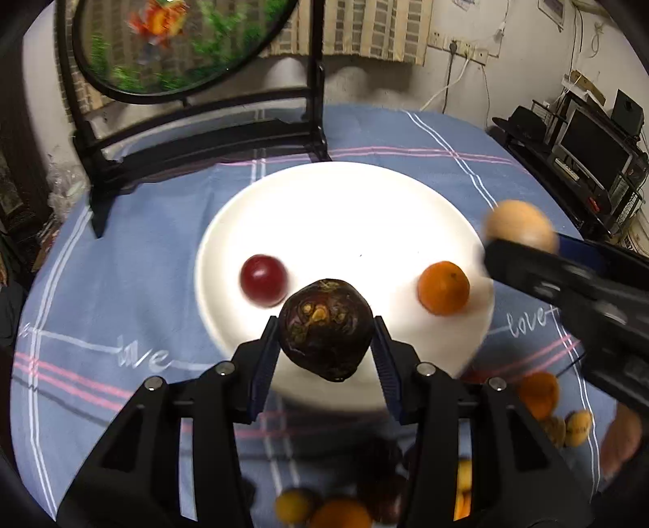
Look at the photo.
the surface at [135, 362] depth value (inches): 6
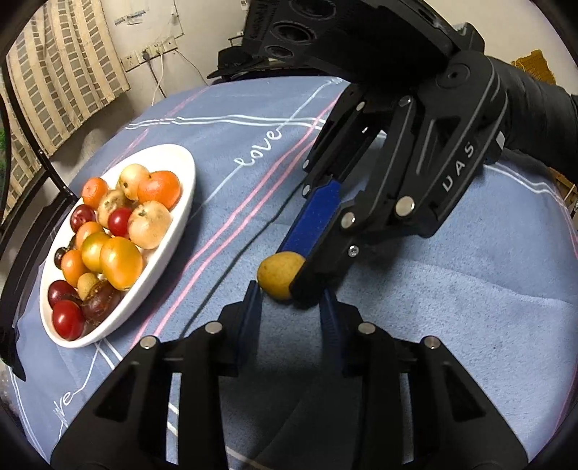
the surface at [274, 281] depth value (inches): 4
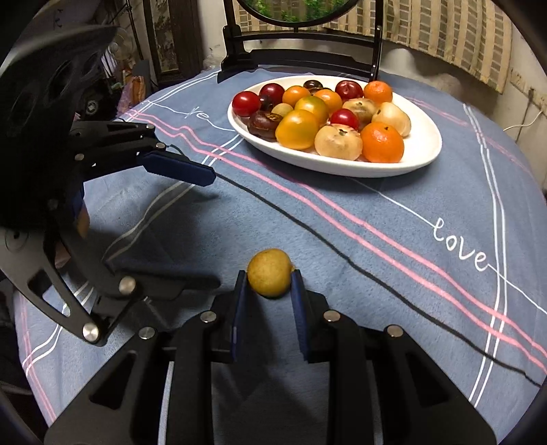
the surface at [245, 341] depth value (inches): 4
